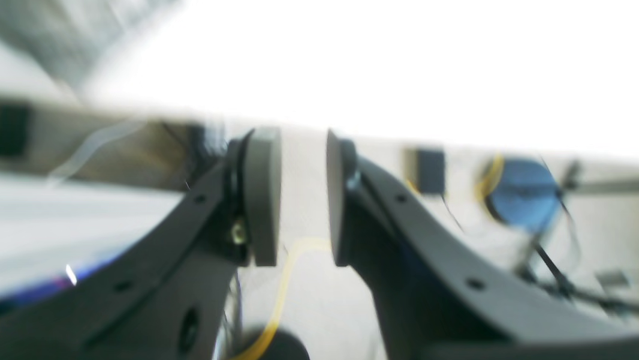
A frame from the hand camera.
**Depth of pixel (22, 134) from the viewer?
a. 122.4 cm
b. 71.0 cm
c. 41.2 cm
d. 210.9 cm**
b

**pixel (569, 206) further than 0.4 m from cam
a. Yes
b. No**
a

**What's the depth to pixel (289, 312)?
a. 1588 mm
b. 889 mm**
b

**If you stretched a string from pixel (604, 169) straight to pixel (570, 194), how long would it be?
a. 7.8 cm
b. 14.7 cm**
b

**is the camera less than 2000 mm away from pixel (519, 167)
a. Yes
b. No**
a

